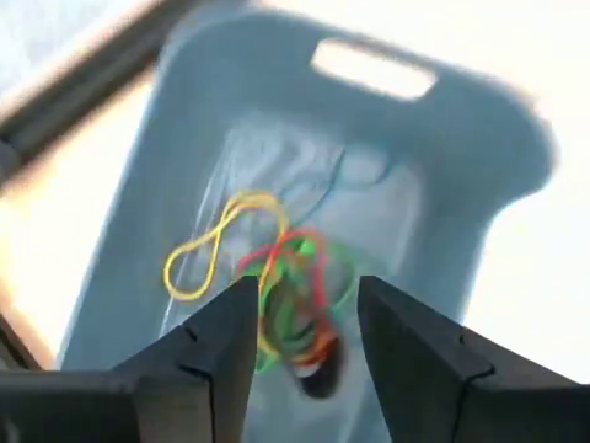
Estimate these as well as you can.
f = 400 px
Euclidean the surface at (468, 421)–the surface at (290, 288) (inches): 6
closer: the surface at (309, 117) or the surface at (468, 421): surface at (468, 421)
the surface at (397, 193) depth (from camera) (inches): 9
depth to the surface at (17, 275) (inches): 8
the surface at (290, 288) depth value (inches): 8
